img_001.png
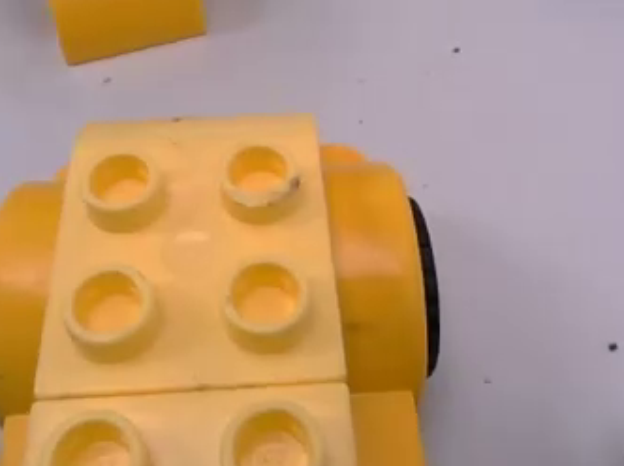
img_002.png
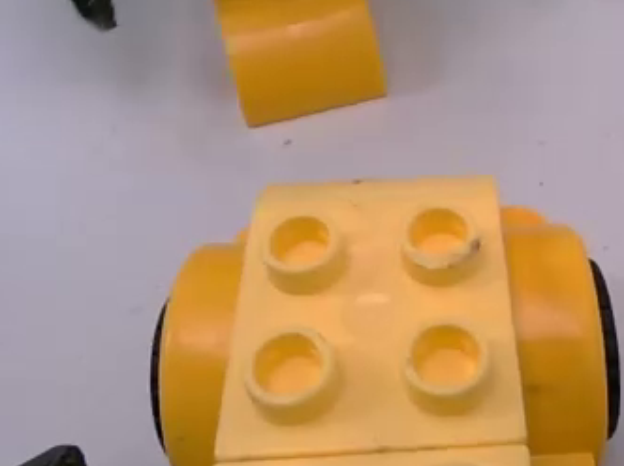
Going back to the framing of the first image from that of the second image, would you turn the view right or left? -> right
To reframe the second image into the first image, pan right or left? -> right
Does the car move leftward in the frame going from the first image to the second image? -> no
